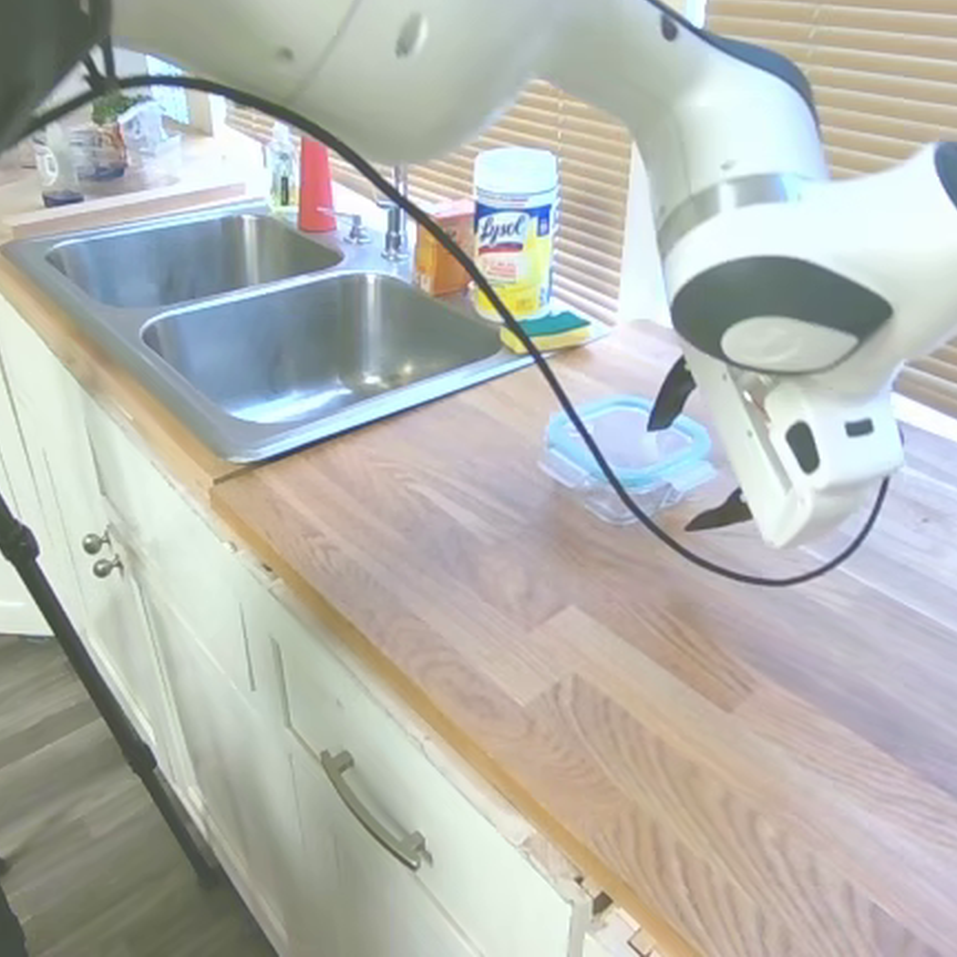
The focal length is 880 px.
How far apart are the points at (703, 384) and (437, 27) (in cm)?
40.3
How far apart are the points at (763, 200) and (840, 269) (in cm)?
5.0
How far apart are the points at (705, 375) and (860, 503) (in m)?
0.141
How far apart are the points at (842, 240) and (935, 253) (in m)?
0.043
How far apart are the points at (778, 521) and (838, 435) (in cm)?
8.2
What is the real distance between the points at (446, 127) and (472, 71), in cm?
2.2
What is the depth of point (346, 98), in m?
0.297
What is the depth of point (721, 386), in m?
0.616
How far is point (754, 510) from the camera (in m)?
0.599
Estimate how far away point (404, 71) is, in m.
0.292
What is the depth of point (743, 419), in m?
0.598
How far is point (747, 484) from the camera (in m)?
0.602
